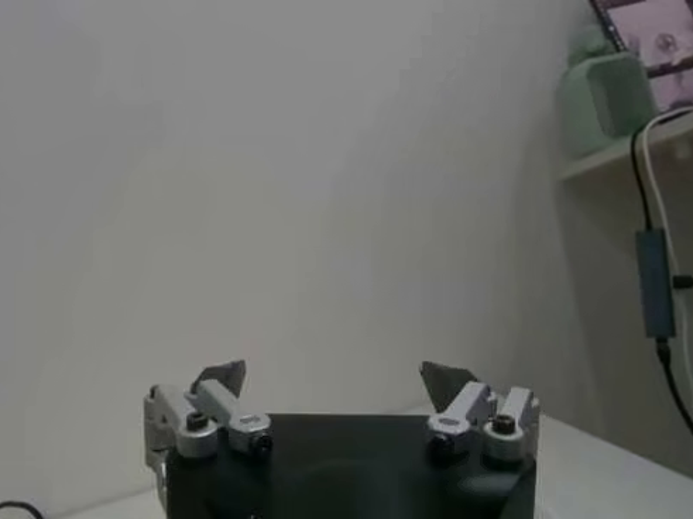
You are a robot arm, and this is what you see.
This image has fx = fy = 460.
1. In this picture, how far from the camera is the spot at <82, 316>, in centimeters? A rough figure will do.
Maybe 61 centimeters.
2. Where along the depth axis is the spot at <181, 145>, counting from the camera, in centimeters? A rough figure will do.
Somewhere near 65 centimeters.
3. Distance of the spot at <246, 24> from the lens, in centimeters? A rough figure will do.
About 68 centimeters.
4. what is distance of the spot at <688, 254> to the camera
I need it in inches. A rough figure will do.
Estimated at 29 inches.
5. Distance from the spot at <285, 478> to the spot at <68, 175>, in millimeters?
Straight line: 645 millimeters.
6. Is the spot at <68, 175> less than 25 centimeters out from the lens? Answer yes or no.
No.
